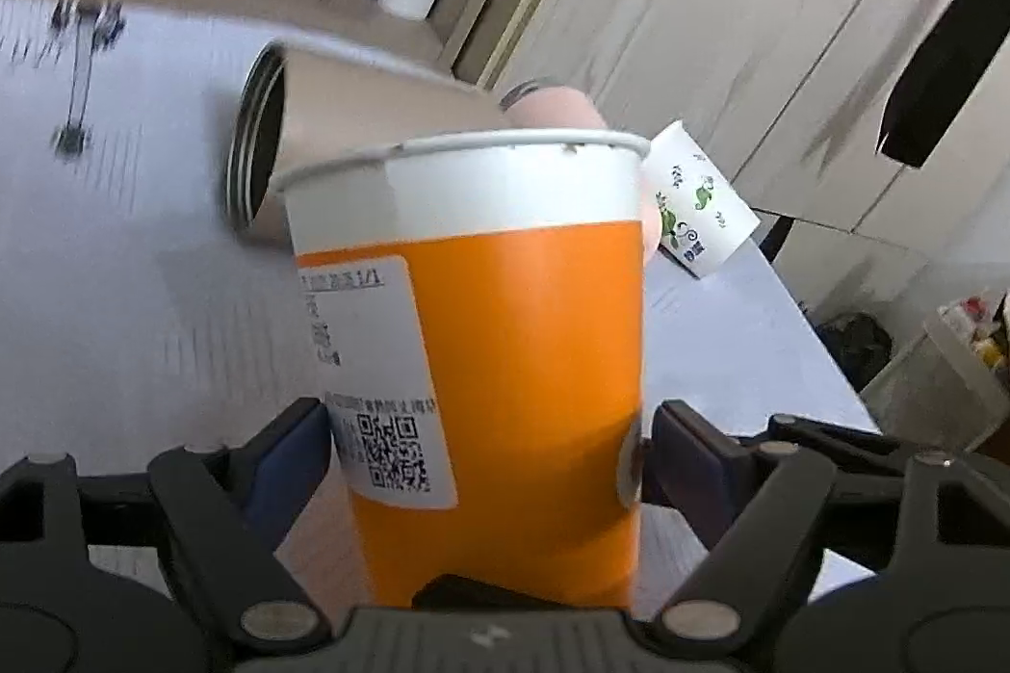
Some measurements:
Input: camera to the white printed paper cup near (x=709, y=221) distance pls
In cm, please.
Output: 40.0 cm.
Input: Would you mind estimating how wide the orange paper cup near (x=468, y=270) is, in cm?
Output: 6.0 cm.
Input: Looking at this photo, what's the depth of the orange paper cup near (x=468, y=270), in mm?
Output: 116 mm.
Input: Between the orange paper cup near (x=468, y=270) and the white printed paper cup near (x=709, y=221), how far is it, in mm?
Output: 314 mm.
